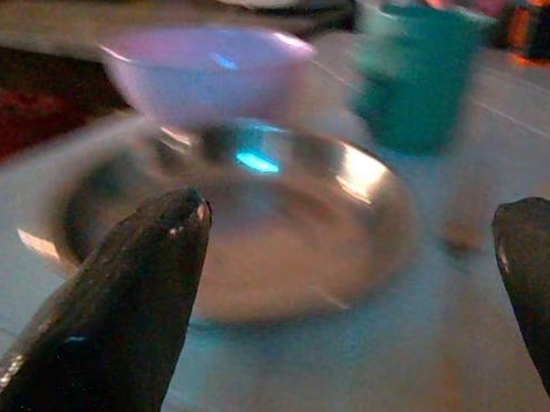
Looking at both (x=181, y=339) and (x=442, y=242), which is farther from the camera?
(x=442, y=242)

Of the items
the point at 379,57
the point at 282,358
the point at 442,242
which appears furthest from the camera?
the point at 379,57

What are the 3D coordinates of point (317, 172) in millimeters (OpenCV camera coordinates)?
(24, -19, 246)

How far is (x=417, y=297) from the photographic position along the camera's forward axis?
17.7 cm

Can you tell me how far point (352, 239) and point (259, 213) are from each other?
0.162ft

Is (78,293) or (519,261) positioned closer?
(78,293)

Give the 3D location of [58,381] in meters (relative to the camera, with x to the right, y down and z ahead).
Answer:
(-0.027, 0.022, 0.058)

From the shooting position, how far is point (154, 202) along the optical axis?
90mm

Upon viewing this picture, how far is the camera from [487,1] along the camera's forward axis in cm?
60.5

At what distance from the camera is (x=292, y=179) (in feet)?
0.82

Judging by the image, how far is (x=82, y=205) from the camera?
8.01 inches

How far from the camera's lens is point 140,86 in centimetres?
27.6

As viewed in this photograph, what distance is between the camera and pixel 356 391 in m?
0.14

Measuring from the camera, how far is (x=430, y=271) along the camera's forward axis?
190mm

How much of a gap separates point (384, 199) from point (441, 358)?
8.6cm

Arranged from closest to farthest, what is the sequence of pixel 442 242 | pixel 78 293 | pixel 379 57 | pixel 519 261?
pixel 78 293 < pixel 519 261 < pixel 442 242 < pixel 379 57

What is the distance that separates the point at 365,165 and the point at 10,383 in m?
0.20

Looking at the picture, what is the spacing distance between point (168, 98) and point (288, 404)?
193mm

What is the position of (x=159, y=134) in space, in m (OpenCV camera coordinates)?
(-0.062, -0.039, 0.245)

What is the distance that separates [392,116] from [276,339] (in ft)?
0.61

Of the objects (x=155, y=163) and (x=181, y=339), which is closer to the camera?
(x=181, y=339)

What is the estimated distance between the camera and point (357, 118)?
360 mm

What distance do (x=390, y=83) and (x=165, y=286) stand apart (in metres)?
0.24
